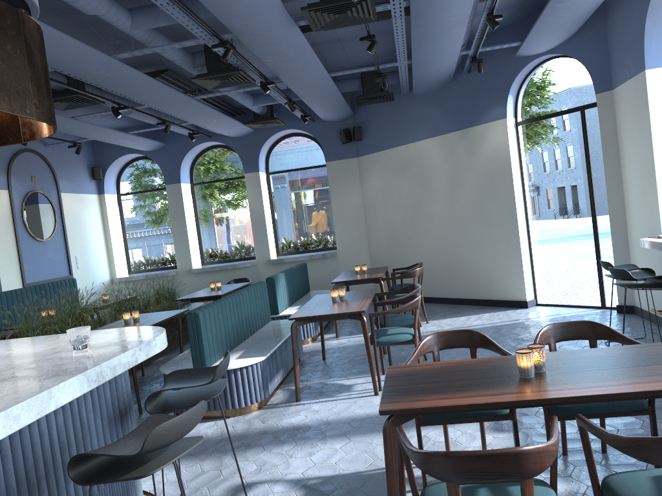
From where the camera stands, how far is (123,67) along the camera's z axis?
6010mm

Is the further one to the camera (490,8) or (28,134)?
(490,8)

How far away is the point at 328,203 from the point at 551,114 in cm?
479

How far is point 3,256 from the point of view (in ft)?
28.2

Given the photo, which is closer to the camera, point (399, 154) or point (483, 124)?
point (483, 124)

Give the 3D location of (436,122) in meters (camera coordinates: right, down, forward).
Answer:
(1.65, -1.97, 8.99)

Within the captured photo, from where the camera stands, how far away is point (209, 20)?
20.4 ft

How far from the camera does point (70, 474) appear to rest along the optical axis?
205cm

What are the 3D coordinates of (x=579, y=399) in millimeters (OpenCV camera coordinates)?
(982, 599, 2266)

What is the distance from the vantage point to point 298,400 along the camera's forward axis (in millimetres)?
5137

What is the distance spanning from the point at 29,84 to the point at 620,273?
4.59m

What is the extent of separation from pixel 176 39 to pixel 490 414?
219 inches

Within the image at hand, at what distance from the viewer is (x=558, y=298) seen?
26.0 ft

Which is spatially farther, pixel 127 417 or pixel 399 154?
pixel 399 154

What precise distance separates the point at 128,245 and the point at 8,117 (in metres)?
9.19

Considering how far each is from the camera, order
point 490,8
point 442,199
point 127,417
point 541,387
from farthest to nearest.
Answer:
1. point 442,199
2. point 490,8
3. point 127,417
4. point 541,387

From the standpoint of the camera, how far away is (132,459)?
84.1 inches

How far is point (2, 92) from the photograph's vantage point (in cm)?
244

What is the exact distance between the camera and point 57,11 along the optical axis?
5.52 m

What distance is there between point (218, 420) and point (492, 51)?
6143 mm

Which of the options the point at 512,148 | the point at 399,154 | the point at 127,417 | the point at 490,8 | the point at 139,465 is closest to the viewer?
the point at 139,465

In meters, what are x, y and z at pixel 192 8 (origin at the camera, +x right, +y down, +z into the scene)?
(-1.26, -2.18, 5.19)

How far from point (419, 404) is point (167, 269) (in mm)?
10155
